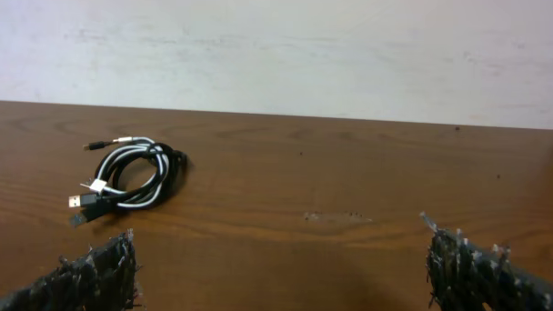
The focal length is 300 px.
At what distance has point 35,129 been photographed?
1.699ft

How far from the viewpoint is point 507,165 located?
0.476 m

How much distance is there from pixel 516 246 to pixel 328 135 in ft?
1.026

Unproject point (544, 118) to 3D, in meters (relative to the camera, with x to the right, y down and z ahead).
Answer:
(0.539, -0.074, 0.589)

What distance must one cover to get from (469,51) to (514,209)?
12.06 inches

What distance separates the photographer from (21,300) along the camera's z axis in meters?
0.062

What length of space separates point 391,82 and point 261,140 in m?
0.279

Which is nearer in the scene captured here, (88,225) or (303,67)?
(88,225)

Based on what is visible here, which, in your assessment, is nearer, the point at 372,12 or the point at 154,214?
the point at 154,214

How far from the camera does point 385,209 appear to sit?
37.2cm

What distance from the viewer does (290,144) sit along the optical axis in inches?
20.11

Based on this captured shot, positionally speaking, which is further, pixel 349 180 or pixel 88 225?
pixel 349 180

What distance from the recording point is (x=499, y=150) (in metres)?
0.522

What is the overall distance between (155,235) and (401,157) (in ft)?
1.265

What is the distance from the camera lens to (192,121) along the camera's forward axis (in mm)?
575

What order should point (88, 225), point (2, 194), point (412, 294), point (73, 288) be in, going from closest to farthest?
point (73, 288) → point (412, 294) → point (88, 225) → point (2, 194)

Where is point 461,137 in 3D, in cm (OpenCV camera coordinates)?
(35.3, -3.4, 55.9)

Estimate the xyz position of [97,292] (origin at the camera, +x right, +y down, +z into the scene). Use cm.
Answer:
(-4.8, 3.7, 7.9)

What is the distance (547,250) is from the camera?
32.3 centimetres

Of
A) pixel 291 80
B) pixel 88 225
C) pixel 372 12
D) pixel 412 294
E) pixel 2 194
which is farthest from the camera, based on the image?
pixel 291 80

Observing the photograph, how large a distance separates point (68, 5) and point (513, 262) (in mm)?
770

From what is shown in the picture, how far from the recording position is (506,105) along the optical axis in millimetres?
579

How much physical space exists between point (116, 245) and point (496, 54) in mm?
669
